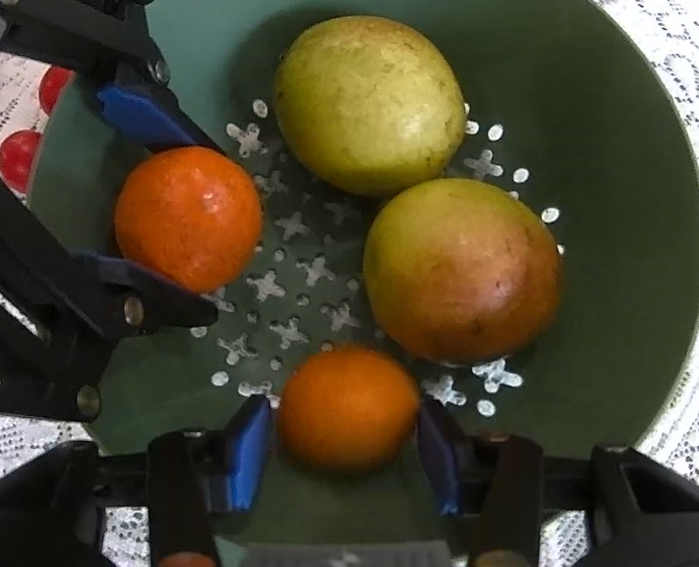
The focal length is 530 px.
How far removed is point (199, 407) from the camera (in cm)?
17.3

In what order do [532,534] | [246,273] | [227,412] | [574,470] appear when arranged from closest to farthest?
[532,534] < [574,470] < [227,412] < [246,273]

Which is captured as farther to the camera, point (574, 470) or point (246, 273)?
point (246, 273)

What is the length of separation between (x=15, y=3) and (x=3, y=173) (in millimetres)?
141

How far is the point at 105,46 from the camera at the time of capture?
0.119 m

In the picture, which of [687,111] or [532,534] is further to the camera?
[687,111]

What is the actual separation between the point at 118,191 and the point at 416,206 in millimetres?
99

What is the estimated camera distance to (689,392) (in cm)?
19.8

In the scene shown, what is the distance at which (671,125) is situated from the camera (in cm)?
13.6

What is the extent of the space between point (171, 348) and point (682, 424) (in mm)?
211

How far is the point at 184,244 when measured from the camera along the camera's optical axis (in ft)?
0.485

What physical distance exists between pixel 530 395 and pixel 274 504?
9.4 centimetres

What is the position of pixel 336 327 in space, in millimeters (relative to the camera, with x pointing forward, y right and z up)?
(208, -5, -17)

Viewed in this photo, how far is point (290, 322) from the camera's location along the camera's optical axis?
20.9 centimetres

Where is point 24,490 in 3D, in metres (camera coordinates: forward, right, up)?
(0.069, -0.051, -0.033)

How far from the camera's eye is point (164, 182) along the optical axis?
14.6 centimetres

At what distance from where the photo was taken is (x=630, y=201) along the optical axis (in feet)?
0.507

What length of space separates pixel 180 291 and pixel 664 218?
144 mm

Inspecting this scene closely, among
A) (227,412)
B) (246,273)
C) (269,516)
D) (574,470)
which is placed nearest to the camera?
(574,470)

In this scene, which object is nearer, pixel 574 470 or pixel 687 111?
pixel 574 470

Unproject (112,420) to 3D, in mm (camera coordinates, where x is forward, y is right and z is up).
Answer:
(131, -63, -37)

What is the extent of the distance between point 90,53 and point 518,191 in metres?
0.167

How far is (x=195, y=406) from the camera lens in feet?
0.563
